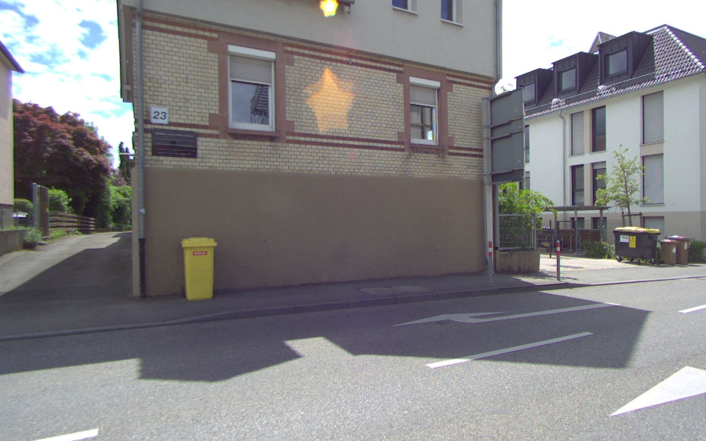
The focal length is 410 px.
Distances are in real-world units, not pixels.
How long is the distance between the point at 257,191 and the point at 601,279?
9.04 meters

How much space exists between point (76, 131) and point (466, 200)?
2689 centimetres

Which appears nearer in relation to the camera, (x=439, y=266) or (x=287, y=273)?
(x=287, y=273)

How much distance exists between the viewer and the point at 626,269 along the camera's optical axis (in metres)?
12.7

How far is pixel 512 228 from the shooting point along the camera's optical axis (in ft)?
40.6

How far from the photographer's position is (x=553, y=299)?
799cm

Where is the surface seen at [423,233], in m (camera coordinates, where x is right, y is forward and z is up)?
(1.81, 10.53, -0.33)

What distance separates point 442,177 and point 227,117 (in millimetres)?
5494

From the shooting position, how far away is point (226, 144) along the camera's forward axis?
8.34 meters

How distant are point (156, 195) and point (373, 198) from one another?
4.65 metres

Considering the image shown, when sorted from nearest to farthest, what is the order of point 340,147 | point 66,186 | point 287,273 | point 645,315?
1. point 645,315
2. point 287,273
3. point 340,147
4. point 66,186

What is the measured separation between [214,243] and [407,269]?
463cm

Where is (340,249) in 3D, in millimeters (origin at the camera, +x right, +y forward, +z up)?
(-290, 9463, -644)

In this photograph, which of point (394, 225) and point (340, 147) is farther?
point (394, 225)

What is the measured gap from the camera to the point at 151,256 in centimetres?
769

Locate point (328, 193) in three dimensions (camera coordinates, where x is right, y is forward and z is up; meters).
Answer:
(-0.55, 9.29, 0.58)

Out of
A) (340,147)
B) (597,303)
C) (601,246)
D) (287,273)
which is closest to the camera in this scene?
(597,303)

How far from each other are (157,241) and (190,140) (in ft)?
6.35

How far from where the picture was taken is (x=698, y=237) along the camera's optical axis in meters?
17.6

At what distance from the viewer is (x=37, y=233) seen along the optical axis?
13640mm

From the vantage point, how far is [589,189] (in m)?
22.5

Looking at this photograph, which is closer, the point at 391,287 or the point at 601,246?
the point at 391,287

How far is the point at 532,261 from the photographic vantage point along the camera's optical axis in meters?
12.3
